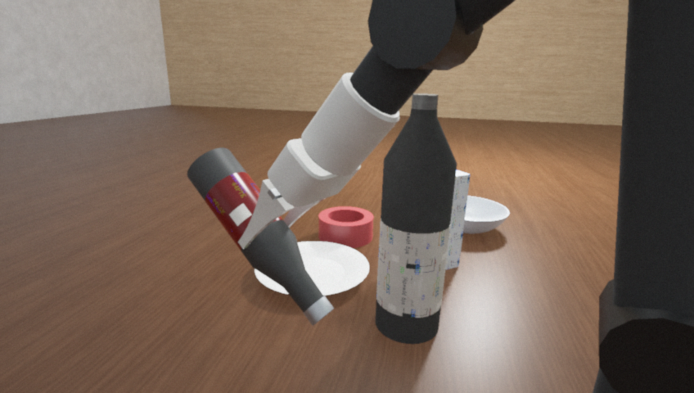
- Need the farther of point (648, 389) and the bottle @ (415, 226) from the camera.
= bottle @ (415, 226)
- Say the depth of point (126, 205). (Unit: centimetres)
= 97.9
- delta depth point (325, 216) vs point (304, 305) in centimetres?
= 38.0
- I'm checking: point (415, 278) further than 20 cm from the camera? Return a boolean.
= true
